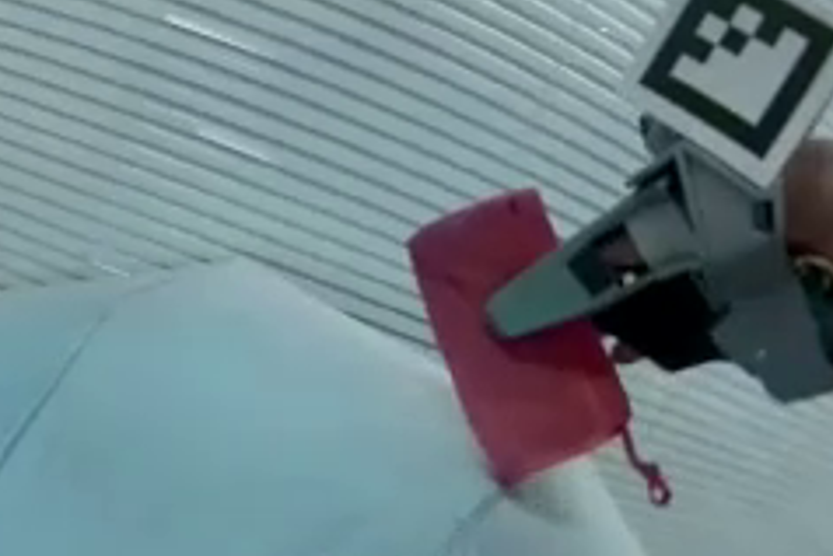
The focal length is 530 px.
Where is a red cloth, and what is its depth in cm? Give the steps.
Position in the image: (544, 396)
Endpoints: (465, 208), (568, 461)
Size in pixels = √((568 - 465)² + (461 - 208)²) = 273 px
True size ≈ 13.8 cm
Distance = focal length × true size / size in pixels = 530 × 13.8 / 273 = 26.8 cm
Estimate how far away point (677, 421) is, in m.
0.627
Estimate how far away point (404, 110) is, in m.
0.502
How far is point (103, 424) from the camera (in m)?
0.249
